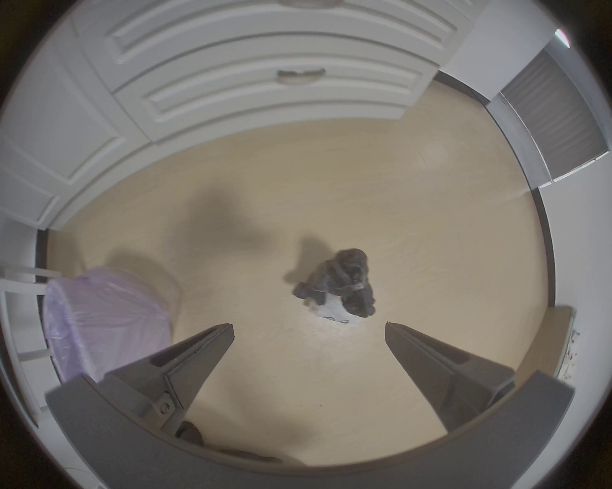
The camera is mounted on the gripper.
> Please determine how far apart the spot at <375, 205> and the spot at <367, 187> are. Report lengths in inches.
2.1
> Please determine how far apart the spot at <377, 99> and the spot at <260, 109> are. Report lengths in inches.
13.6
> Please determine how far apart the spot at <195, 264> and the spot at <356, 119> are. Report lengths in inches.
25.0
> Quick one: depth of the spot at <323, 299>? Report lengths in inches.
10.4
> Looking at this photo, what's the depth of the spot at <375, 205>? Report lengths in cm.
40.8
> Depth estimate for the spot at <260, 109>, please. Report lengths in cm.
34.5
